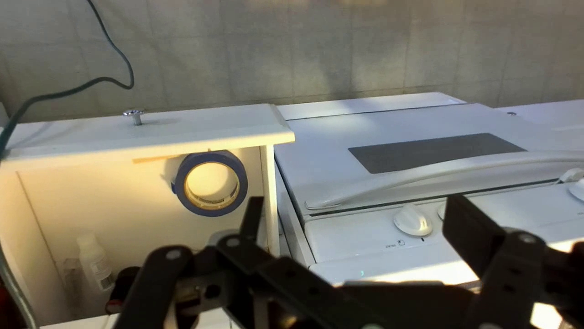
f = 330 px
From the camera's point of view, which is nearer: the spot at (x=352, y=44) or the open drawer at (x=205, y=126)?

The open drawer at (x=205, y=126) is closest.

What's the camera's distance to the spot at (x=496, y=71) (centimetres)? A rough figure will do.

The depth is 140 cm.

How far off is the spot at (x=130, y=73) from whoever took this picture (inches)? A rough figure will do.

About 44 in from the camera.

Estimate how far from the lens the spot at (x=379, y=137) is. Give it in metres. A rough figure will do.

About 0.86 m.

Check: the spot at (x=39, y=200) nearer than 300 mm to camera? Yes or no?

no

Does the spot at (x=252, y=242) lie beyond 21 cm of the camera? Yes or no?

no

